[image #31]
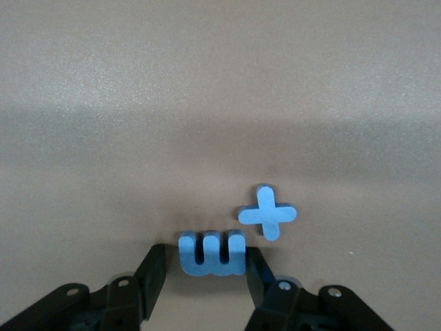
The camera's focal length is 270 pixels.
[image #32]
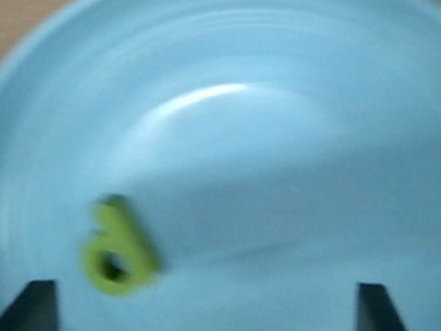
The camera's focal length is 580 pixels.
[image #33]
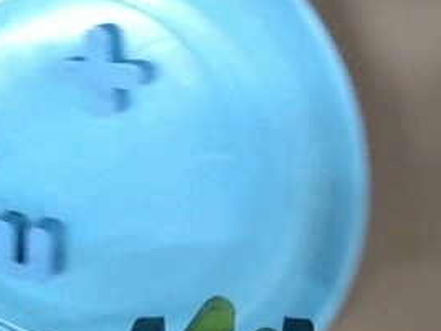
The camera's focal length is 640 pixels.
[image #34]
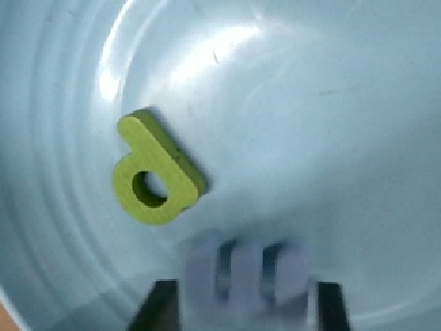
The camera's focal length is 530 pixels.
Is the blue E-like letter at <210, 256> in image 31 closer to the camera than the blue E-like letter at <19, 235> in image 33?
yes
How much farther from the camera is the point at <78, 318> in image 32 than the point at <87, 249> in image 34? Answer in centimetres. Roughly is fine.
4 centimetres
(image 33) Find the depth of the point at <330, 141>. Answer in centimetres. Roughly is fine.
20 centimetres
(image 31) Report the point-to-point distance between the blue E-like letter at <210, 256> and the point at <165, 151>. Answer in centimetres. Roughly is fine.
6 centimetres
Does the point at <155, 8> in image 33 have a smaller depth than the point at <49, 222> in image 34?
no
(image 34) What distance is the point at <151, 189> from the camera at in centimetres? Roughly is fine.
17 centimetres
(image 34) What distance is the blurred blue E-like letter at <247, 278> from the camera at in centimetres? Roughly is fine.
16 centimetres
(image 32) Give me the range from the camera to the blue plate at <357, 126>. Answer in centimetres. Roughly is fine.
18 centimetres
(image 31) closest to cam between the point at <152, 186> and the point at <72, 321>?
the point at <72, 321>
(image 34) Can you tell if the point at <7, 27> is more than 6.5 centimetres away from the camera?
yes
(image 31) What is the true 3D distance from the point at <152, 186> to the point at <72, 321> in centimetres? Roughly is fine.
7 centimetres
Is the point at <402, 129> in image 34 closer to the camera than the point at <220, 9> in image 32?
yes
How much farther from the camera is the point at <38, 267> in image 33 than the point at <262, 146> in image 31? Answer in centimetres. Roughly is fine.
10 centimetres
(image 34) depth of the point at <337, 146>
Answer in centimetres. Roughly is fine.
15 centimetres
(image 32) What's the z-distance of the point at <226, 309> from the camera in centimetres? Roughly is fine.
21 centimetres
